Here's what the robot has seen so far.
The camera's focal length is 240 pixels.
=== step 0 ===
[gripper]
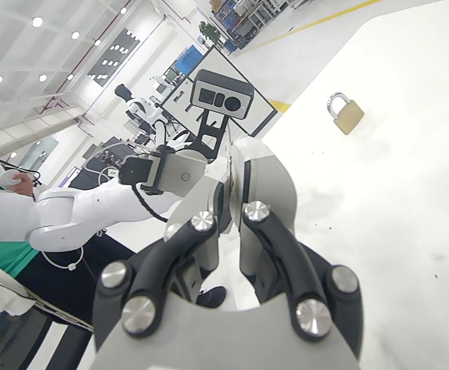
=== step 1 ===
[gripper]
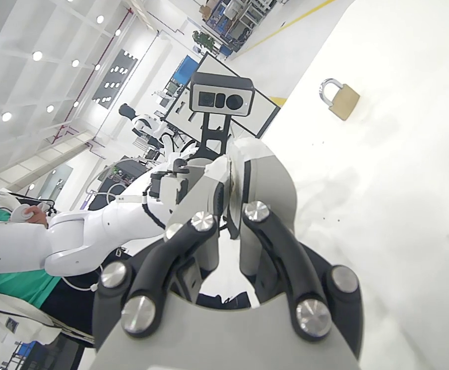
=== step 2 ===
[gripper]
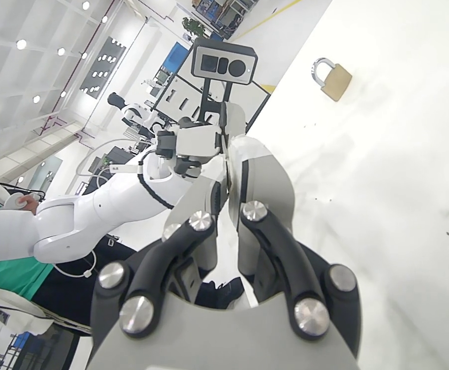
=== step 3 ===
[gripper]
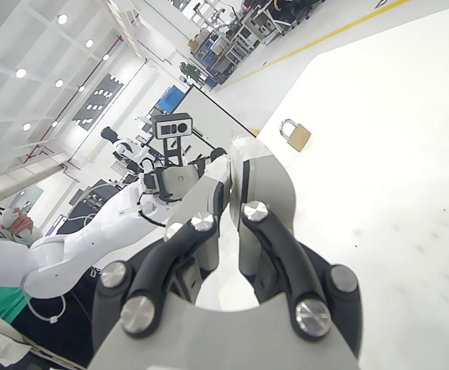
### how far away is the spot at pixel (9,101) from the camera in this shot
13.7 feet

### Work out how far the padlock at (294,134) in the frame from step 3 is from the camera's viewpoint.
1.5 feet

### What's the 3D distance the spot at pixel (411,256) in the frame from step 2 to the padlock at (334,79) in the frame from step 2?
0.8 feet

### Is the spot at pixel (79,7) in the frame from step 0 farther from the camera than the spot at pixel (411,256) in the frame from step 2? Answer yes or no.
yes

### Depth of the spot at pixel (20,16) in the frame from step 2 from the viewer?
11.0 feet

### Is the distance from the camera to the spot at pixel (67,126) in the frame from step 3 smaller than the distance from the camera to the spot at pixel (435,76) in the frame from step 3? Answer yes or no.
no

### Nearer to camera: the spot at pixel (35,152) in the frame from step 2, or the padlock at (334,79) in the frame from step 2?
the padlock at (334,79) in the frame from step 2

